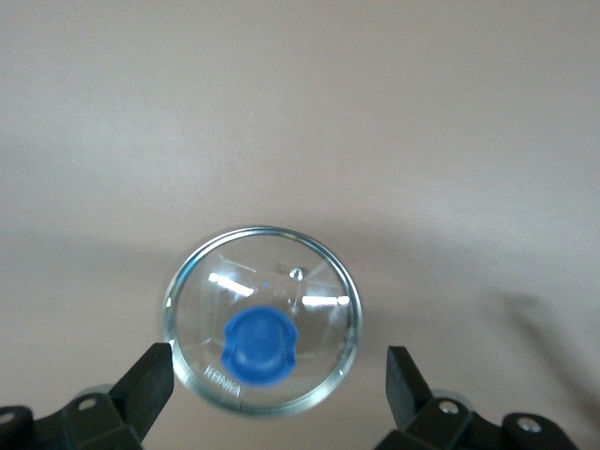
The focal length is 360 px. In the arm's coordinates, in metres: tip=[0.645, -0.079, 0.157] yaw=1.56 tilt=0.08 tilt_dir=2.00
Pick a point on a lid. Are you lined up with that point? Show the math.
Lid: pixel (263, 319)
Where the gripper would land: (278, 289)
Gap right in the image ≈ -0.012 m
Gap up in the image ≈ -0.010 m
Image right, in the arm's axes = (cos(yaw), sin(yaw)) = (cos(1.56), sin(1.56)) = (0.011, 1.000)
Image up, in the arm's axes = (-sin(yaw), cos(yaw)) = (-1.000, 0.011)
Move = gap right * image right + gap up * image up = -0.012 * (0.011, 1.000) + (-0.010) * (-1.000, 0.011) = (0.010, -0.012) m
New position = tip + move = (0.645, -0.079) + (0.010, -0.012) = (0.655, -0.091) m
Distance to move = sqrt(0.010^2 + (-0.012)^2) = 0.016 m
Lined up (within 0.02 m)? 0.016 < 0.02, so yes
